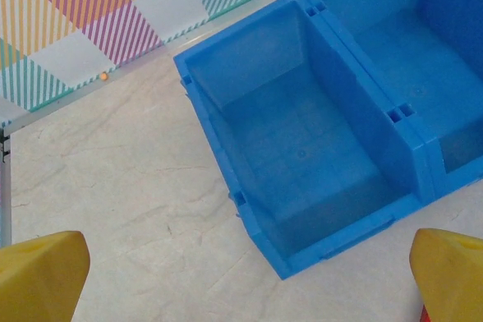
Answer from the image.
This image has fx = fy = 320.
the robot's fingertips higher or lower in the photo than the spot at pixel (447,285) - higher
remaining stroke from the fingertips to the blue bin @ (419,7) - 35 cm
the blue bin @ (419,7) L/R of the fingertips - right
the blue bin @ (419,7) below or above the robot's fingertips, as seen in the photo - above
